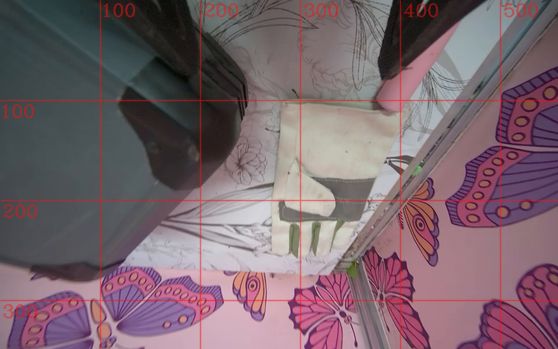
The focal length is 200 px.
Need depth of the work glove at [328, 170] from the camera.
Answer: 22.6 centimetres.
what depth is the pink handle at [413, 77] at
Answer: 16.1 centimetres.
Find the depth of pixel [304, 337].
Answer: 36.7 centimetres.
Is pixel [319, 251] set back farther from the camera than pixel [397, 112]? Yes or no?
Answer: Yes.
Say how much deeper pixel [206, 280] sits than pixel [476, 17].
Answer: 24.0 centimetres.
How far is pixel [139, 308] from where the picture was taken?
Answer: 34.0 centimetres.
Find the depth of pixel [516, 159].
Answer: 21.5 centimetres.
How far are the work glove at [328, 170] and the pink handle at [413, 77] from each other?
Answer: 11.1 centimetres.
